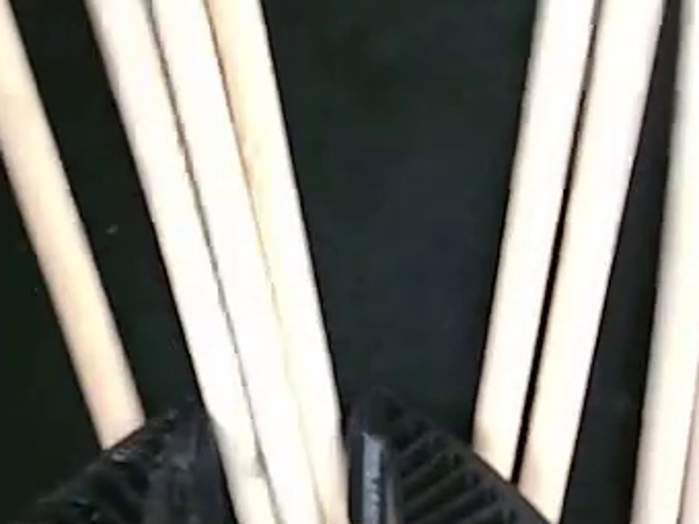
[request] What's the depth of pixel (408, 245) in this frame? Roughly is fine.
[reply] around 4 inches
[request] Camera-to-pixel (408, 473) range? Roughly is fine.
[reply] around 4 inches
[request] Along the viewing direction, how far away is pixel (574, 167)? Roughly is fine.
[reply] around 4 inches
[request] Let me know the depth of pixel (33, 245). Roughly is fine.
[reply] around 4 inches
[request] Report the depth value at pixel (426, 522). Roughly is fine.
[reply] around 4 inches
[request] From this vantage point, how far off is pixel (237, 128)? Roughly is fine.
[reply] around 4 inches
